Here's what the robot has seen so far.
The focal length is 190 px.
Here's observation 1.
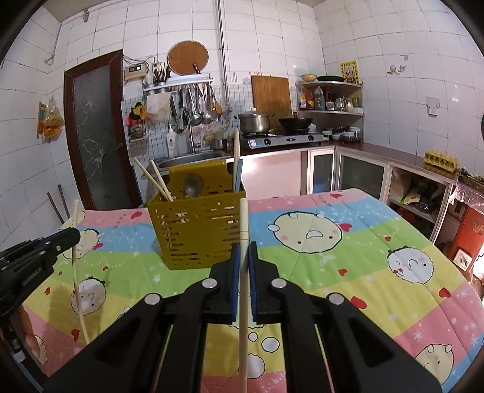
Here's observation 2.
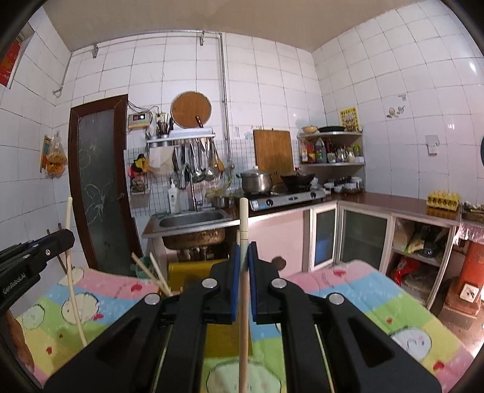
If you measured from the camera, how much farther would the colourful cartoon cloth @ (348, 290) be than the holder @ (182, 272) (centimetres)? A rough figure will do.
7 centimeters

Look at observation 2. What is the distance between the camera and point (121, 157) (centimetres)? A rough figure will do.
135 centimeters

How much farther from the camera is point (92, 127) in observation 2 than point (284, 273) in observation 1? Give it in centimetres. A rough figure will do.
93 centimeters

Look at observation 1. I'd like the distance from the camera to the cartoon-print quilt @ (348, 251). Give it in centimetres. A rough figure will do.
28 centimeters

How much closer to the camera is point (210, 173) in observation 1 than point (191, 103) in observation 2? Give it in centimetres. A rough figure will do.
116 centimeters

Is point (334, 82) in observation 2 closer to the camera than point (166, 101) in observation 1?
Nope

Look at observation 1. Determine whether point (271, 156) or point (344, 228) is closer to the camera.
Point (344, 228)

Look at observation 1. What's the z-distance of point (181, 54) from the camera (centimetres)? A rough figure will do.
121 centimeters

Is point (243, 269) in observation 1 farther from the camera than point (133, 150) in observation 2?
Nope

